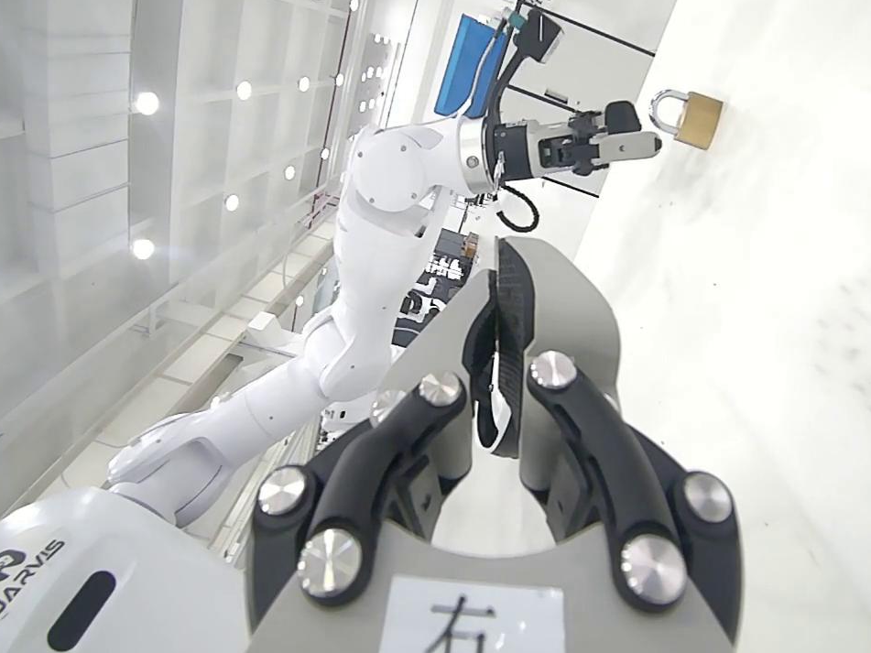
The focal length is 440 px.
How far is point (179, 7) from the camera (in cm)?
351.0
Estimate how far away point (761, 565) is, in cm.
22.8
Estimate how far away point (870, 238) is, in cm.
21.6
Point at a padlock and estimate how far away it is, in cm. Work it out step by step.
Position in the image: (702, 113)
Edge pixels: (675, 138), (691, 92)
Size in the image = sqrt((691 - 675)^2 + (138 - 92)^2) = 49 px
Real size: about 4.3 cm
Distance from the camera = focal length * real size / size in the image = 440 * 4.3 / 49 = 38.6 cm
